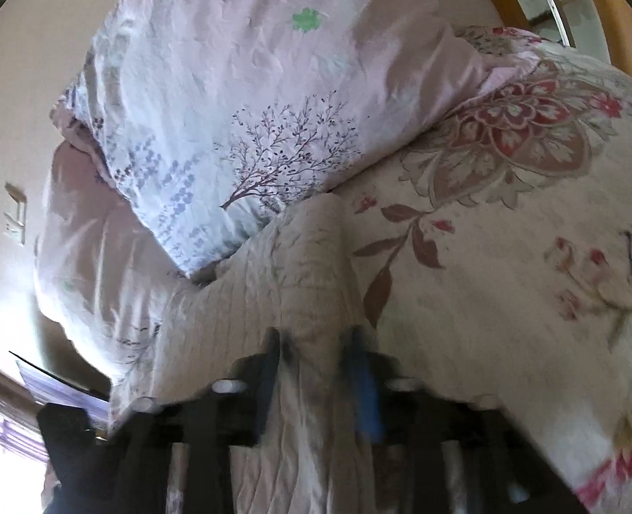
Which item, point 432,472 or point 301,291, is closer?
point 432,472

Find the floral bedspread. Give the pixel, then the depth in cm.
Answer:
(514, 266), 10.8 cm

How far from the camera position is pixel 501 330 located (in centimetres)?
9.8

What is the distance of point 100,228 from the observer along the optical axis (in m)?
0.300

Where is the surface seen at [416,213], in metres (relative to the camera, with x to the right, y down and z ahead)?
(0.066, -0.029, 0.169)

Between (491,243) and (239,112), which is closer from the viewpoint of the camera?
(491,243)

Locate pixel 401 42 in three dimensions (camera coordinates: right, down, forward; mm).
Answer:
(62, -157, 146)

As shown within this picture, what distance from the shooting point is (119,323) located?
36.7 centimetres

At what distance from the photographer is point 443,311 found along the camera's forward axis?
4.93 inches

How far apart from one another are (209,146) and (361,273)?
16.3 centimetres

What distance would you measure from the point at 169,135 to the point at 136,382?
0.494 meters

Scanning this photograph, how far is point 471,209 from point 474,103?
0.330ft

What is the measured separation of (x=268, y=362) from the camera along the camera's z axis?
0.095m

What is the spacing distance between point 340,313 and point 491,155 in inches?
5.59

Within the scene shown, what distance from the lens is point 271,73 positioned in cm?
16.5

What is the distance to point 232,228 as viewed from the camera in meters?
0.255

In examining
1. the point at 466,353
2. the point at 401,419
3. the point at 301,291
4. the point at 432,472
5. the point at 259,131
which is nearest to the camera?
the point at 432,472

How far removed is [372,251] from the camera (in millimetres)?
182

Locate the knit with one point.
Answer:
[245, 297]
